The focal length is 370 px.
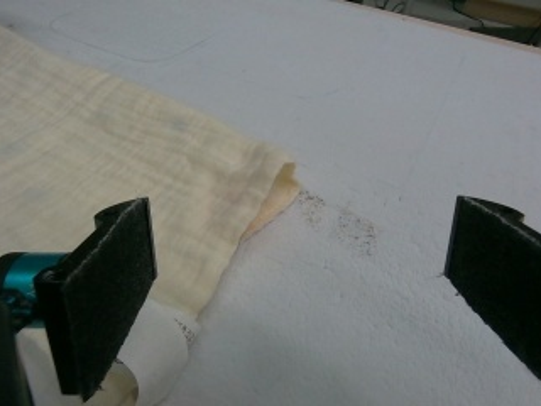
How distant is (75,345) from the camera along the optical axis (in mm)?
63

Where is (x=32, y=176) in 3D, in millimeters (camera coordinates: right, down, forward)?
(-131, -14, 198)

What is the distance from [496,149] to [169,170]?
0.204m

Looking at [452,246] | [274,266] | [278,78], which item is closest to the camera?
[452,246]

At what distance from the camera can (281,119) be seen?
0.811 feet

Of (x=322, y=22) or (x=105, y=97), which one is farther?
(x=322, y=22)

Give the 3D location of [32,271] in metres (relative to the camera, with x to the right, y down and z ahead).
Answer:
(-0.047, 0.014, 0.071)

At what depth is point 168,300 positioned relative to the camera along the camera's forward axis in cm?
15.2

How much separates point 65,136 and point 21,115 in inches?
1.64

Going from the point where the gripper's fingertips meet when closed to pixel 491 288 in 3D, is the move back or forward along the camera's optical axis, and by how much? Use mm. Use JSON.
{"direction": "back", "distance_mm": 29}

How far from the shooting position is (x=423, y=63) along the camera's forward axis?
314 mm

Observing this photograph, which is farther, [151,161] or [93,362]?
[151,161]

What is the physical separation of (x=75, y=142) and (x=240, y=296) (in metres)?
0.145

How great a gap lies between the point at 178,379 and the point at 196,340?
0.015 m

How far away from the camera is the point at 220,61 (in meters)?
0.298

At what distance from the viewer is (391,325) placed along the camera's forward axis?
151 millimetres

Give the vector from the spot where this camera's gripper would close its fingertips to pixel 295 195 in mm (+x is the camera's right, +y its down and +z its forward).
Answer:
(7, -11, 87)

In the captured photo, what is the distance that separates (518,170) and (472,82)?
0.107m

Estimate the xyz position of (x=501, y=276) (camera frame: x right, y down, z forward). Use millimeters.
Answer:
(50, 16, 81)

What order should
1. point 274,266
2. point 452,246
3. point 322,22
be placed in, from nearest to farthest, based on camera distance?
point 452,246, point 274,266, point 322,22

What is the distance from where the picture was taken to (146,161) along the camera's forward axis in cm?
21.0

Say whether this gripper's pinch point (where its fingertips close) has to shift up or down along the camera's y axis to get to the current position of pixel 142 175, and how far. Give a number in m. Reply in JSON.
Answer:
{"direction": "up", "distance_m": 0.022}

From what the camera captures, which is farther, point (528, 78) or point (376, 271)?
point (528, 78)

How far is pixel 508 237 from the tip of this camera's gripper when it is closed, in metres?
0.056

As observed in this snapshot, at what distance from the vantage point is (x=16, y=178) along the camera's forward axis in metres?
0.196

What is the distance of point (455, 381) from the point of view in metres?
0.138

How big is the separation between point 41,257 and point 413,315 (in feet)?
0.455
